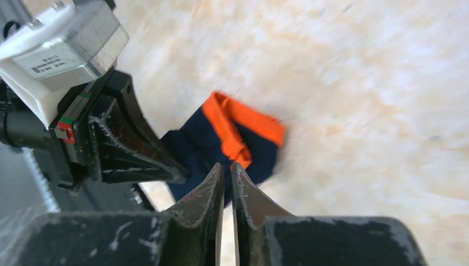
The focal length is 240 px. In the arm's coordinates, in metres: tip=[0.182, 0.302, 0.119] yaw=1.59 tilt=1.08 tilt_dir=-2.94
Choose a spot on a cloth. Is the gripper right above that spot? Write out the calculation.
Cloth: pixel (228, 134)
Going straight down, the gripper lands at: (260, 171)
Error right in the picture ≈ -0.027 m
Error up in the picture ≈ 0.037 m
Picture right, in the arm's axes = (cos(yaw), sin(yaw)) = (cos(1.59), sin(1.59)) = (-0.019, 1.000)
Picture up, in the arm's axes = (-sin(yaw), cos(yaw)) = (-1.000, -0.019)
Move = error right × picture right + error up × picture up = -0.027 × (-0.019, 1.000) + 0.037 × (-1.000, -0.019) = (-0.036, -0.028) m
New position = tip + move = (0.182, 0.302) + (-0.036, -0.028) = (0.146, 0.274) m
Distance to move = √((-0.036)² + (-0.028)²) = 0.046 m
Lined up (within 0.02 m)? 0.046 ≥ 0.02, so no
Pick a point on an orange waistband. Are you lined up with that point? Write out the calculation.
Orange waistband: pixel (223, 110)
Going straight down, the gripper lands at: (260, 171)
Error right in the picture ≈ -0.035 m
Error up in the picture ≈ 0.063 m
Picture right, in the arm's axes = (cos(yaw), sin(yaw)) = (cos(1.59), sin(1.59)) = (-0.019, 1.000)
Picture up, in the arm's axes = (-sin(yaw), cos(yaw)) = (-1.000, -0.019)
Move = error right × picture right + error up × picture up = -0.035 × (-0.019, 1.000) + 0.063 × (-1.000, -0.019) = (-0.062, -0.036) m
New position = tip + move = (0.182, 0.302) + (-0.062, -0.036) = (0.120, 0.266) m
Distance to move = √((-0.062)² + (-0.036)²) = 0.072 m
Lined up (within 0.02 m)? 0.072 ≥ 0.02, so no
